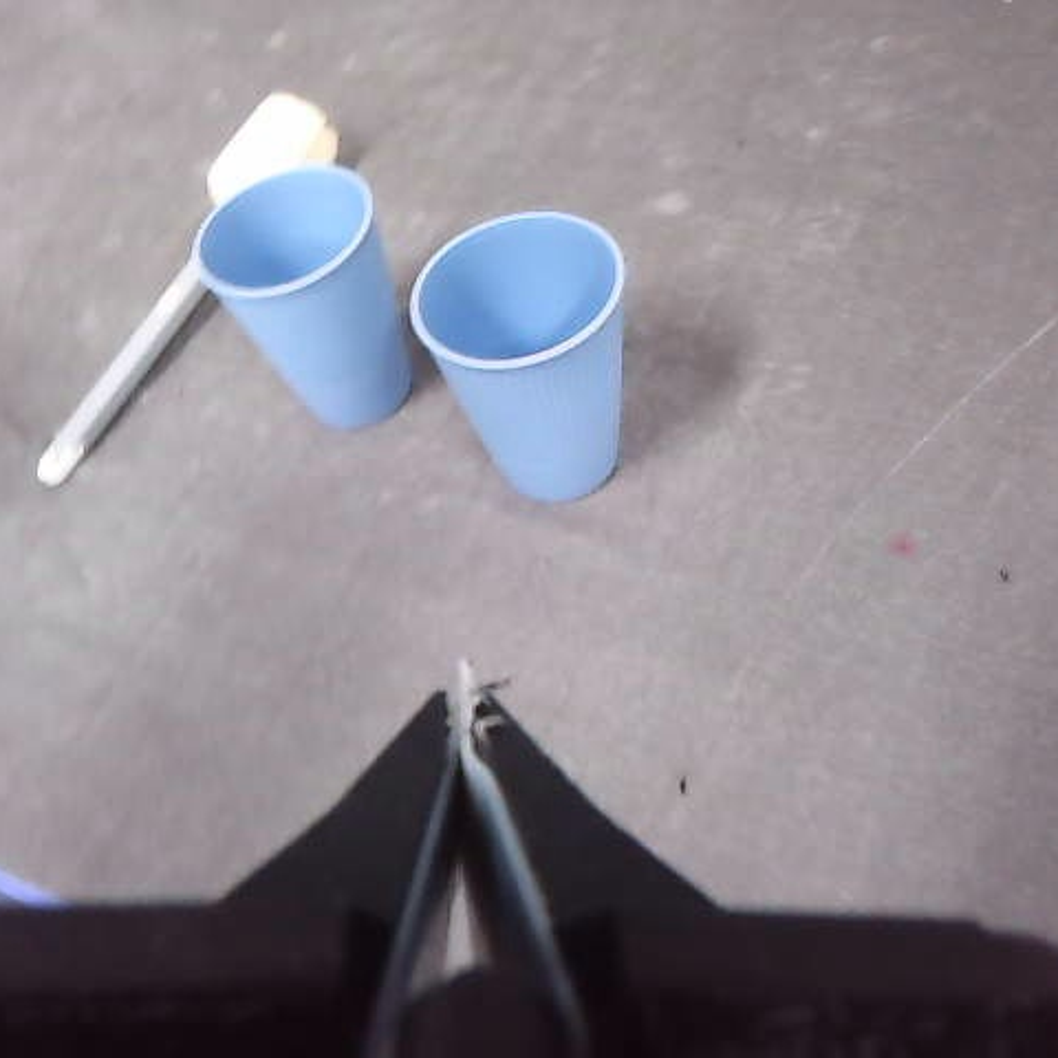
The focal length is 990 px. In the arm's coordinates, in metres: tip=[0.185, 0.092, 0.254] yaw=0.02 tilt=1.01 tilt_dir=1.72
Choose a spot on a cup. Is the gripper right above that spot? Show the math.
Cup: at (287, 252)
Going straight down, the gripper lands at: (602, 1038)
Gap right in the image ≈ -0.120 m
Gap up in the image ≈ 0.331 m
Image right, in the arm's axes = (cos(yaw), sin(yaw)) = (cos(0.02), sin(0.02)) = (1.000, 0.020)
Image up, in the arm's axes = (-sin(yaw), cos(yaw)) = (-0.020, 1.000)
Move = gap right * image right + gap up * image up = -0.120 * (1.000, 0.020) + 0.331 * (-0.020, 1.000) = (-0.127, 0.329) m
New position = tip + move = (0.185, 0.092) + (-0.127, 0.329) = (0.058, 0.421) m
Length of the move = sqrt((-0.127)^2 + 0.329^2) = 0.353 m
Lined up (within 0.02 m)? 0.353 >= 0.02, so no
